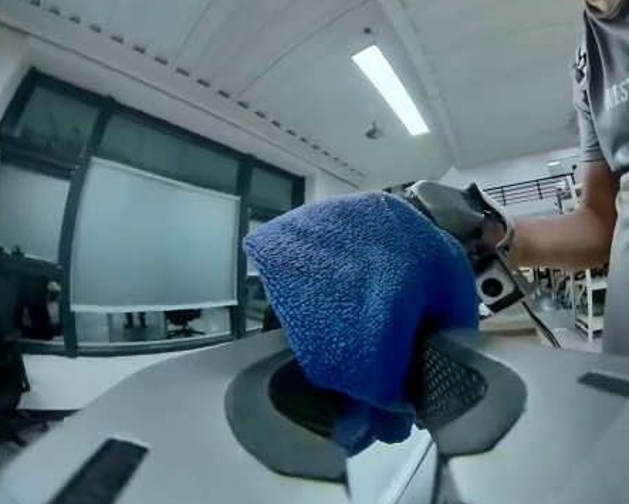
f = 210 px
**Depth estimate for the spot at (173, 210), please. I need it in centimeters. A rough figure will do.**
214 centimeters

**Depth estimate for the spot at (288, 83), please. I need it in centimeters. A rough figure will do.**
178 centimeters

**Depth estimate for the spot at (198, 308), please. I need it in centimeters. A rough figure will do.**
233 centimeters

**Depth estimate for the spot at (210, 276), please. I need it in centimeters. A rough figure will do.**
241 centimeters

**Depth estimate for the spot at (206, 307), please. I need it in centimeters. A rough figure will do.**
238 centimeters

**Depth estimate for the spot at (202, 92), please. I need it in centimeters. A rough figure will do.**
182 centimeters

